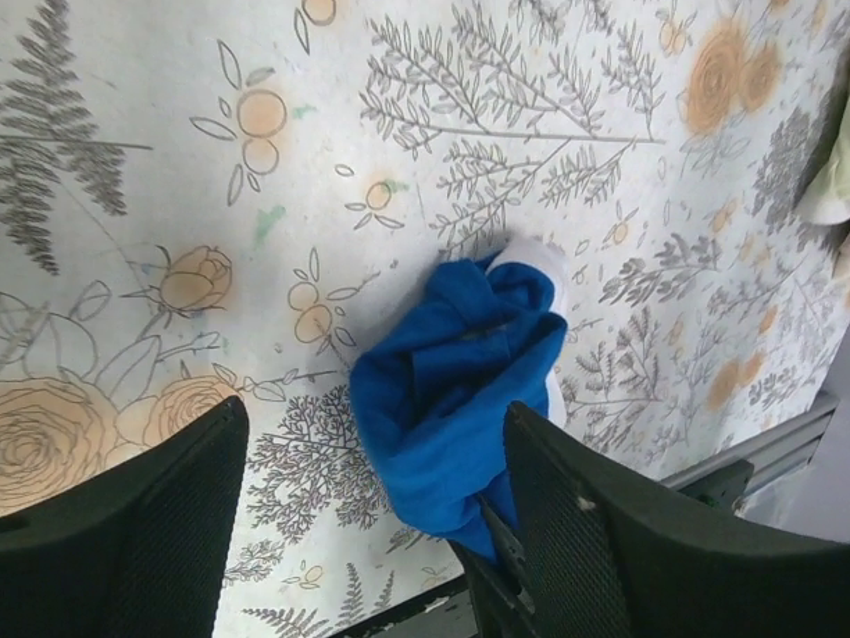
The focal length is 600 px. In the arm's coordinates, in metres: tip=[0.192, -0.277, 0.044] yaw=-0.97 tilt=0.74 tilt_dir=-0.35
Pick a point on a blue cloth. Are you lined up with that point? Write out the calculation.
Blue cloth: pixel (463, 360)
Going straight down, the gripper lands at: (298, 349)
Gap right in the picture ≈ 0.041 m
Gap up in the picture ≈ -0.005 m
Picture right, in the arm's axes = (cos(yaw), sin(yaw)) = (cos(-0.97), sin(-0.97)) = (0.565, -0.825)
Picture up, in the arm's axes = (-sin(yaw), cos(yaw)) = (0.825, 0.565)
Move = gap right × picture right + gap up × picture up = 0.041 × (0.565, -0.825) + (-0.005) × (0.825, 0.565) = (0.019, -0.037) m
New position = tip + move = (0.192, -0.277) + (0.019, -0.037) = (0.211, -0.314) m
Length of the move = √(0.019² + (-0.037)²) = 0.042 m
Lined up (within 0.02 m)? 0.042 ≥ 0.02, so no
